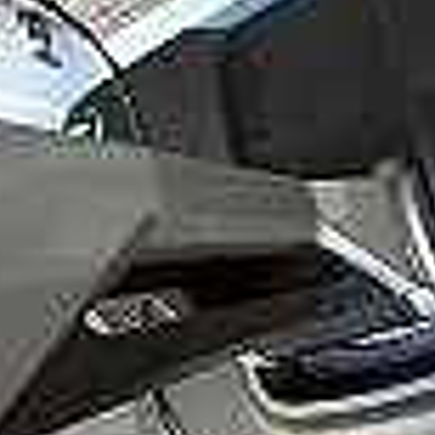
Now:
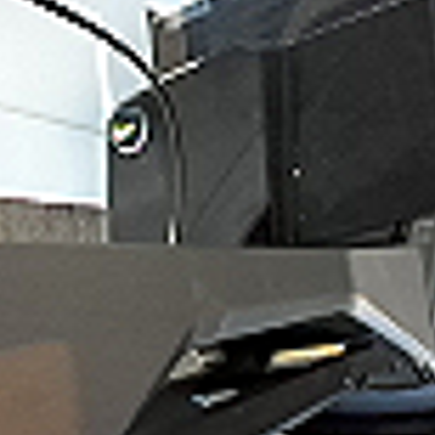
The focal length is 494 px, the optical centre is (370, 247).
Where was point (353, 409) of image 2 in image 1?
[342, 369]
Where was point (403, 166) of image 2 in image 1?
[362, 123]
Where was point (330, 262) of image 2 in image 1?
[294, 190]
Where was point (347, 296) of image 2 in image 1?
[310, 222]
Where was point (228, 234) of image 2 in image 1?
hidden
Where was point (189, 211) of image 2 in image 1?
hidden
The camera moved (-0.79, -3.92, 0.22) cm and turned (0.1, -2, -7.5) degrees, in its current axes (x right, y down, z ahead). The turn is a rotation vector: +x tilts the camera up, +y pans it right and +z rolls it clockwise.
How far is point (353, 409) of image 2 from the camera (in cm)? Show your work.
Same point in image 1: (342, 369)
Lens distortion: small
Without the rotation = (342, 369) rotated by (-0.1, 2, 7.5) degrees = (344, 366)
Shift in y = 366 - 409 = -43 px
Pixels from centre = 366 - 247 = 119 px
Depth = (focal length · move down - pixels from centre · move ahead) / shift = (494 · (-3.92) - 119 · 0.22) / (-43) = (-1936.48 - 26.18) / (-43) = -1962.66 / (-43) = 45.6 cm
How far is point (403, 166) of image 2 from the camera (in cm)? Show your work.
Same point in image 1: (362, 123)
Lens distortion: small
Without the rotation = (362, 123) rotated by (-0.1, 2, 7.5) degrees = (395, 125)
Shift in y = 125 - 166 = -41 px
Pixels from centre = 125 - 247 = -122 px
Depth = (focal length · move down - pixels from centre · move ahead) / shift = (494 · (-3.92) - (-122) · 0.22) / (-41) = (-1936.48 - (-26.84)) / (-41) = -1909.64 / (-41) = 46.6 cm
